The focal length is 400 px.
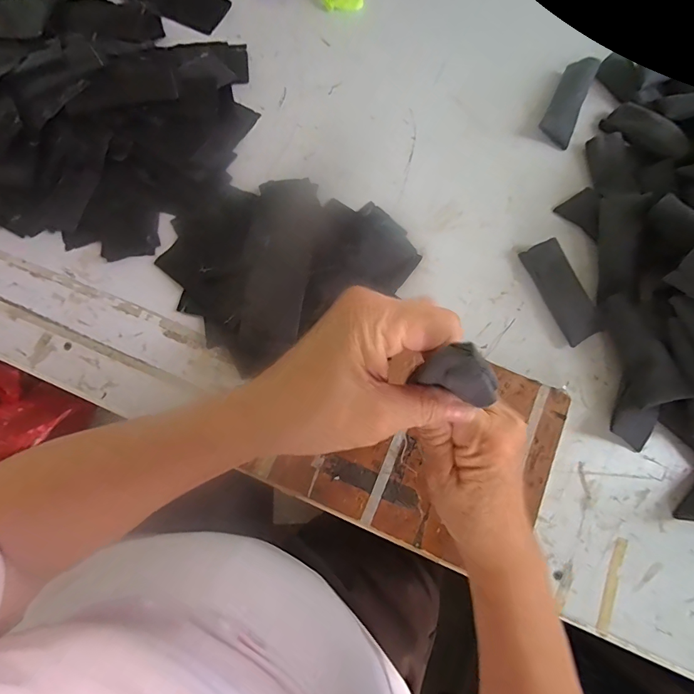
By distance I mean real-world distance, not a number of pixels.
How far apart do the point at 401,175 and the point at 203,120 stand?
223 mm

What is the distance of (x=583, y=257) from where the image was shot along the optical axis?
0.413 m

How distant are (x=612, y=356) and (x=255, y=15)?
1.873 ft

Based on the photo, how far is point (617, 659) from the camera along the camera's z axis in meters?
0.650

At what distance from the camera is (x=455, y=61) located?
49.5cm

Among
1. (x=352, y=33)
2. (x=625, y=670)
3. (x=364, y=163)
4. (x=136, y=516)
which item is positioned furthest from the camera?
(x=625, y=670)

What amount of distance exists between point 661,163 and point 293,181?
37.7 cm

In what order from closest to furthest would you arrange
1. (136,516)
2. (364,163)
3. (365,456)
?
(136,516) < (365,456) < (364,163)

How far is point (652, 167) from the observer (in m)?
0.414

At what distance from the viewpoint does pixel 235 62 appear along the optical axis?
1.536ft

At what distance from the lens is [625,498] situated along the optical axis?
36.2 centimetres

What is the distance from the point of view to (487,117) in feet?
1.525

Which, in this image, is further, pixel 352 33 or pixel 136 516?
pixel 352 33

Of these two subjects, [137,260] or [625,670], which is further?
[625,670]

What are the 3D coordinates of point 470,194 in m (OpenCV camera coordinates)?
(0.135, -0.167, 0.438)

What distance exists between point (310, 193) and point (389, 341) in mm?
306

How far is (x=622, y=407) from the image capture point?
14.30 inches

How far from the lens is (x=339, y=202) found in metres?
0.424

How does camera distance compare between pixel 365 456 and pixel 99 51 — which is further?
pixel 99 51

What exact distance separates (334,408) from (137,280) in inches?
12.77

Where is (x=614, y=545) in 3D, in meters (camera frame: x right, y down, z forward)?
(0.234, 0.174, 0.351)

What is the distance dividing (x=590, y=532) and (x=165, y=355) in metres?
0.422

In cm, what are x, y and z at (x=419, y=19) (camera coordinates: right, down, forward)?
(9.3, -42.2, 51.7)
